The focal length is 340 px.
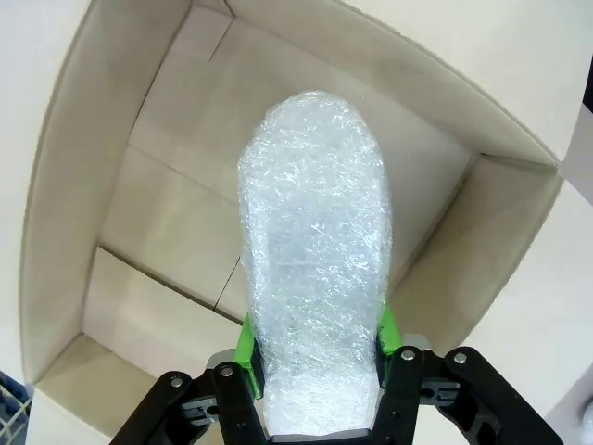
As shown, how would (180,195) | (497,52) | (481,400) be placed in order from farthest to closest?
(180,195) > (497,52) > (481,400)

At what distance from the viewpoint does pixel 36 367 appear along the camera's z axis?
0.22 m

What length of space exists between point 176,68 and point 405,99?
0.546 ft

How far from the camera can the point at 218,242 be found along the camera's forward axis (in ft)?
0.85

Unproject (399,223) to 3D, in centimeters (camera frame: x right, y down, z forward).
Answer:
(7.8, -0.2, 24.7)

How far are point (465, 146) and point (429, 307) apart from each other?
11.9cm

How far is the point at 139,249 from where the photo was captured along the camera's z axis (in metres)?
0.27

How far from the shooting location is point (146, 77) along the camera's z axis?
0.707 feet

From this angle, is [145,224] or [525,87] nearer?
[525,87]

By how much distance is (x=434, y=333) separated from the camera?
7.23 inches

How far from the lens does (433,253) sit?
0.761ft

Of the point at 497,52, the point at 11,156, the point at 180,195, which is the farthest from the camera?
the point at 180,195

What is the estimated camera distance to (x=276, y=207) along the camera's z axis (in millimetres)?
114

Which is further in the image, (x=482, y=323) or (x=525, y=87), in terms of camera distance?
(x=482, y=323)

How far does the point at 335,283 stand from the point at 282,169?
0.146 feet

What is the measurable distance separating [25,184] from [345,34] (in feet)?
0.64

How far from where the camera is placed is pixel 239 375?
0.10 metres

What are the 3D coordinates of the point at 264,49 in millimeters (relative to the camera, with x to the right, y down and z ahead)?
(-23, -125, 216)

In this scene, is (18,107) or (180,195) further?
(180,195)

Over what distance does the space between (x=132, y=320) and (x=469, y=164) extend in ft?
1.07

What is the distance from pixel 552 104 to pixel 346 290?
133 millimetres

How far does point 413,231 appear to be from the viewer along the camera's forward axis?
24.7 cm

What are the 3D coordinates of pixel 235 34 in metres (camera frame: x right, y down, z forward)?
(-0.044, -0.138, 0.213)
